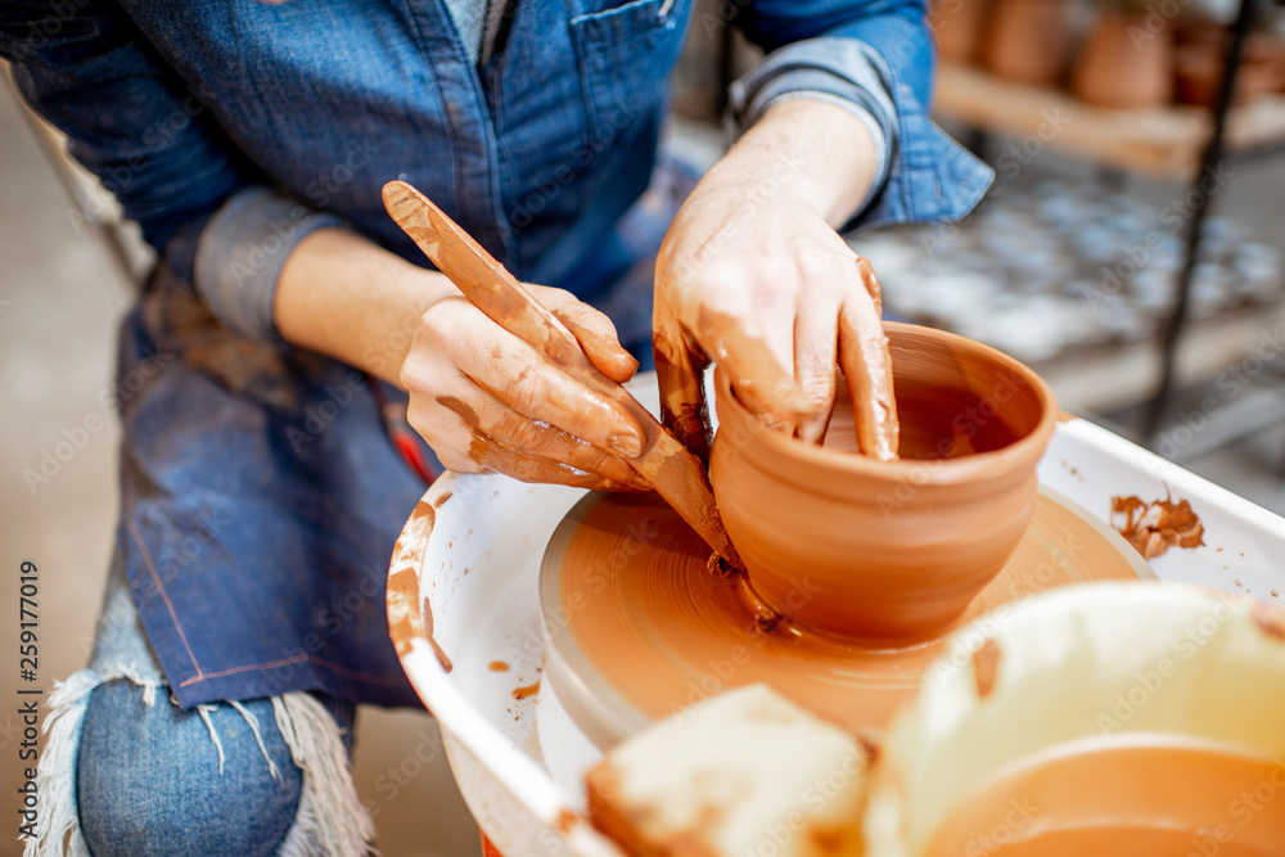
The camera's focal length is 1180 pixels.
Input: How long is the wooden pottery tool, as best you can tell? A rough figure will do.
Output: 236 mm
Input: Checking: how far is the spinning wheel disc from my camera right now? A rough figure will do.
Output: 524 mm
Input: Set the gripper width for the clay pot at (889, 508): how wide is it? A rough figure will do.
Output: 143 mm
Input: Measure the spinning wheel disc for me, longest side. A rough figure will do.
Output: 271 mm
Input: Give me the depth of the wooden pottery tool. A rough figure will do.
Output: 538 mm
